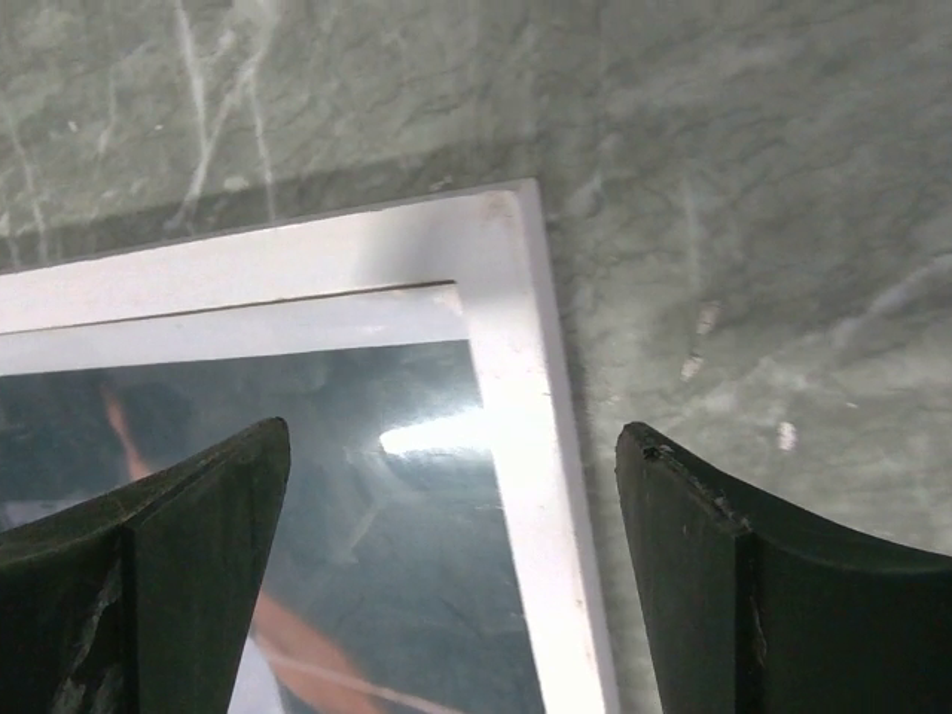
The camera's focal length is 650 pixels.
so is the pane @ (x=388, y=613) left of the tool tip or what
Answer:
Yep
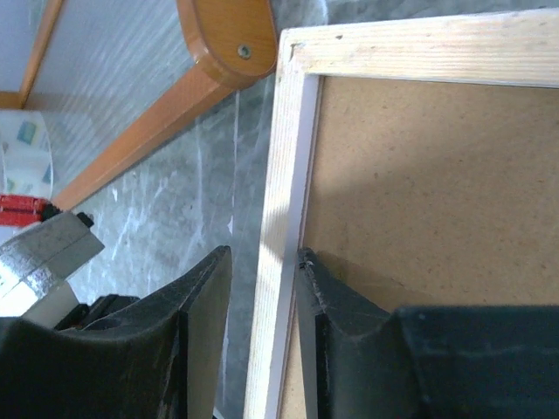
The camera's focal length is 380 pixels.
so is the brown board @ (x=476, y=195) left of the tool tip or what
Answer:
Nope
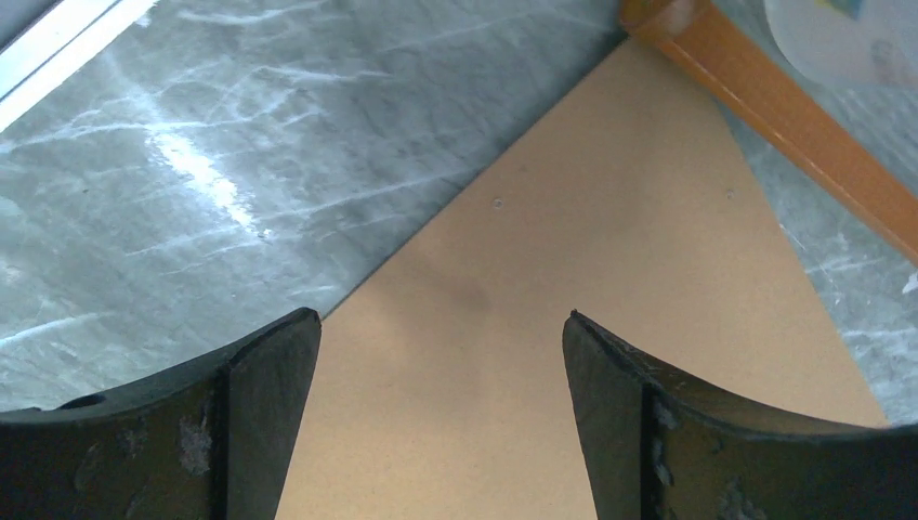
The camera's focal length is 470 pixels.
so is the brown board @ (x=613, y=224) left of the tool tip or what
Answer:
Nope
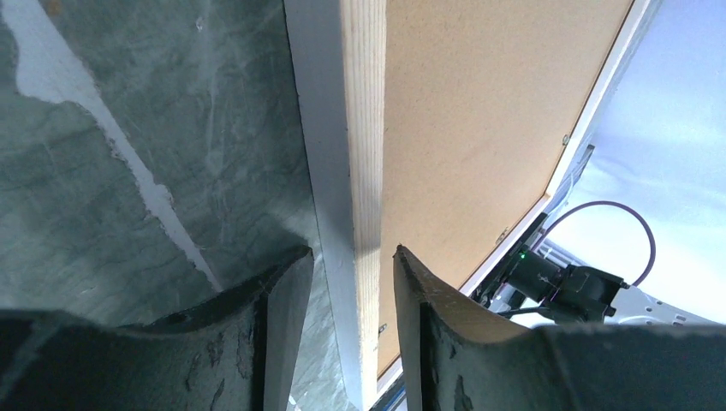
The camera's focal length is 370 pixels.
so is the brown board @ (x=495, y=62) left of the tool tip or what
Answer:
Nope
